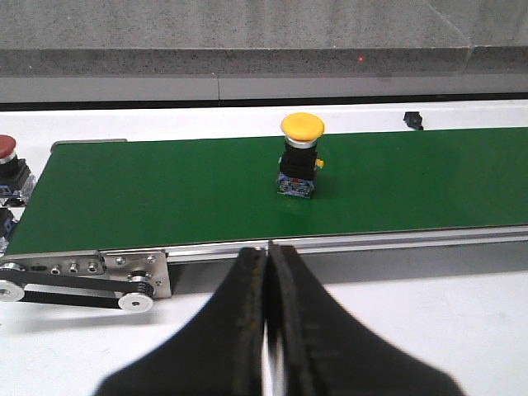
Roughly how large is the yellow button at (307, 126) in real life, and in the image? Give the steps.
Actual size ~ 3.7 cm
Opposite edges: (281, 126), (324, 126)
Apparent size = 324 - 281 = 43 px
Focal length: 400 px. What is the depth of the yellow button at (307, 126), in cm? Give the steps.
Distance from the camera = focal length * actual size / apparent size = 400 * 3.7 / 43 = 34.4 cm
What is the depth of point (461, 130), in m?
0.475
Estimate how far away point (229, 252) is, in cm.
34.9
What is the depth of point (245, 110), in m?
0.627
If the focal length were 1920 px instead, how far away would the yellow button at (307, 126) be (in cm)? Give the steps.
Distance from the camera = focal length * actual size / apparent size = 1920 * 3.7 / 43 = 165.2 cm
